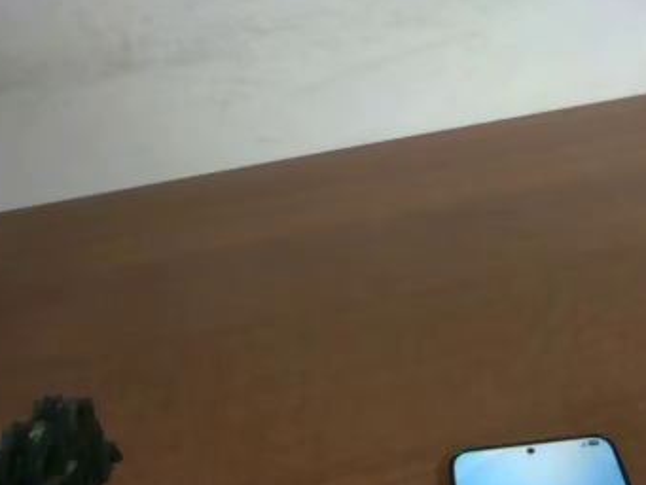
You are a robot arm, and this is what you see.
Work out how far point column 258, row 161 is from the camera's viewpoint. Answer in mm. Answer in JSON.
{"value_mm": 628}
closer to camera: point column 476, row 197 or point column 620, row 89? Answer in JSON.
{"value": "point column 476, row 197"}
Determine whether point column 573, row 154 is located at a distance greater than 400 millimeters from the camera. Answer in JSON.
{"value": true}
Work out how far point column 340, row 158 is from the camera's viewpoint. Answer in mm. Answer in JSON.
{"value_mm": 606}
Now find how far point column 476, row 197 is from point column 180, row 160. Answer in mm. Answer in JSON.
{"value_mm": 299}
